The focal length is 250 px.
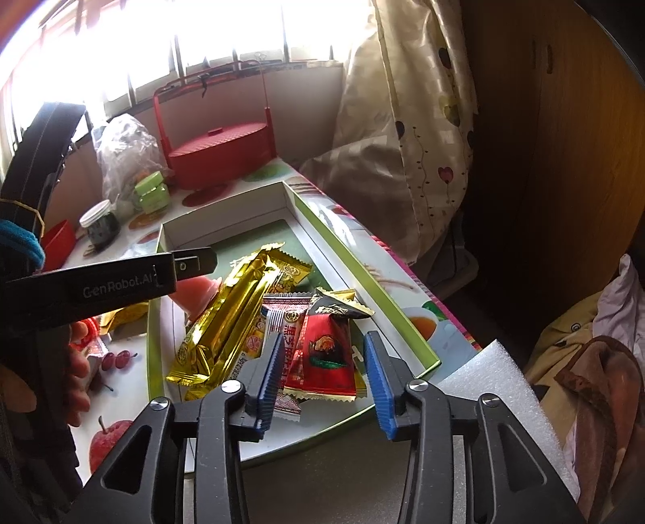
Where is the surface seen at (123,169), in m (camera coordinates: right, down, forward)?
(-0.382, -0.201, 0.328)

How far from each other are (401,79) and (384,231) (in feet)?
1.225

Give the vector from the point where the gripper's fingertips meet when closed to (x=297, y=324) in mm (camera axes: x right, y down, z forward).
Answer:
(-15, -8, 6)

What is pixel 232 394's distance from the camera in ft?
0.236

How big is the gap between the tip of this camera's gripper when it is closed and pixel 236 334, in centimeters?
5.3

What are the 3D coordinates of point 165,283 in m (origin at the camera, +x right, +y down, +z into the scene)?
(-0.068, 0.004, 0.093)

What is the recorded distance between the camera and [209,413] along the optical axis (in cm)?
6.2

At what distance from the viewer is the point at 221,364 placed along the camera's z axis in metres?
0.125

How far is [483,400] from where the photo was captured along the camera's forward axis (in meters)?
0.064

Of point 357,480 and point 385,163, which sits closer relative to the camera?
point 357,480

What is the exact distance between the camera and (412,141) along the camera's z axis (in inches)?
18.52

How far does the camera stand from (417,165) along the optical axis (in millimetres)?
489

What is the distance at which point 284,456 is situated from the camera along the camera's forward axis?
0.100m

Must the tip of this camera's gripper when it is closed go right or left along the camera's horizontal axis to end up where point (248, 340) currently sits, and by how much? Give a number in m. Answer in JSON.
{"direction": "left", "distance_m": 0.044}

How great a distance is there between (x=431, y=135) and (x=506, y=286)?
0.590 metres

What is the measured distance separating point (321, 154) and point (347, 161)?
0.151 meters

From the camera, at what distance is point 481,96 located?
435mm

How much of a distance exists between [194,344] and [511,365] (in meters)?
0.193

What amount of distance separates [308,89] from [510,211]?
70.0 centimetres

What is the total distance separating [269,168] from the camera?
0.417 metres

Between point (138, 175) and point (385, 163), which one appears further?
point (385, 163)

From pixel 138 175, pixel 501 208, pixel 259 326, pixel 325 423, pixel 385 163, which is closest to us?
pixel 325 423

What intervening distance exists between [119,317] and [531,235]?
930mm

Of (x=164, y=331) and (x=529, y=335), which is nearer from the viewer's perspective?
(x=164, y=331)

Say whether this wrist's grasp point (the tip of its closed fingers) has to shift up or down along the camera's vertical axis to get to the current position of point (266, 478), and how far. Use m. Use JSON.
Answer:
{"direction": "down", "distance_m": 0.070}

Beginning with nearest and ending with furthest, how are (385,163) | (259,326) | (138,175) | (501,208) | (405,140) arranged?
(259,326) → (138,175) → (405,140) → (385,163) → (501,208)

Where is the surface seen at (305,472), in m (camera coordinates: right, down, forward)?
(-0.008, 0.101, 0.096)
